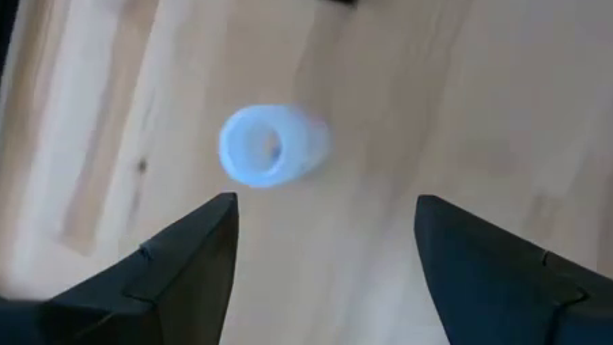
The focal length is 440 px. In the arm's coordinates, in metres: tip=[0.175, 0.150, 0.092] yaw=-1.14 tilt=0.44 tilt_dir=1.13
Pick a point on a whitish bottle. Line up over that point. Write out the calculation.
Whitish bottle: at (272, 146)
Spot straight below the gripper: (384, 174)
Offset right in the image ≈ -0.060 m
Offset up in the image ≈ 0.014 m
Image right, in the arm's axes = (cos(yaw), sin(yaw)) = (cos(-1.14), sin(-1.14)) = (0.418, -0.909)
Image up, in the arm's axes = (-sin(yaw), cos(yaw)) = (0.909, 0.418)
Move = offset right × image right + offset up × image up = -0.060 × (0.418, -0.909) + 0.014 × (0.909, 0.418) = (-0.012, 0.060) m
Target = tip + move = (0.175, 0.150) + (-0.012, 0.060) = (0.163, 0.210) m
Distance to move = √((-0.012)² + 0.060²) = 0.061 m
Lined up before the move (within 0.02 m)? 0.061 ≥ 0.02, so no
